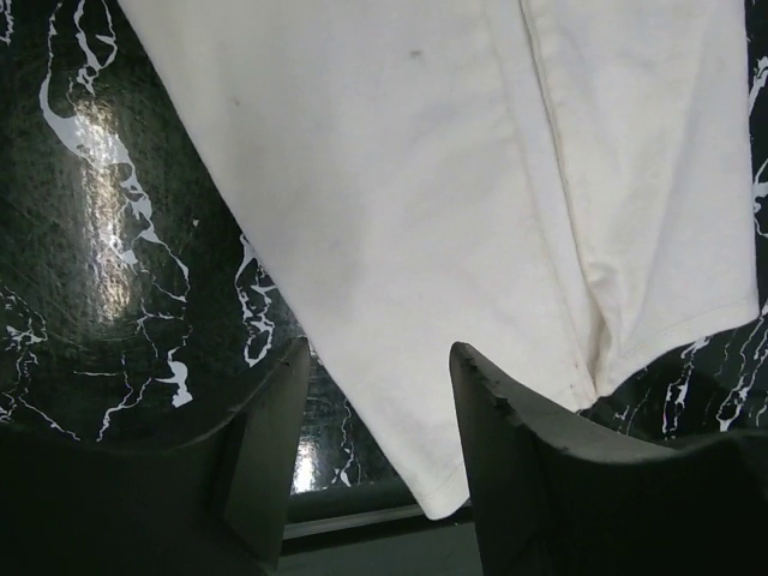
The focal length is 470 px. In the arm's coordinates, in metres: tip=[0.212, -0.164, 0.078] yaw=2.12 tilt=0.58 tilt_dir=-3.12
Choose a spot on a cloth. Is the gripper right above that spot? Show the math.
Cloth: at (508, 177)
Going straight down, the gripper lands at: (333, 282)
Error right in the image ≈ 0.083 m
Error up in the image ≈ 0.044 m
Image right, in the arm's axes = (cos(yaw), sin(yaw)) = (cos(2.12), sin(2.12)) = (-0.522, 0.853)
Image up, in the arm's axes = (-sin(yaw), cos(yaw)) = (-0.853, -0.522)
Move = error right × image right + error up × image up = 0.083 × (-0.522, 0.853) + 0.044 × (-0.853, -0.522) = (-0.081, 0.048) m
Goal = tip + move = (0.212, -0.164) + (-0.081, 0.048) = (0.131, -0.116) m
Distance to move = √((-0.081)² + 0.048²) = 0.094 m
Lined up (within 0.02 m)? 0.094 ≥ 0.02, so no
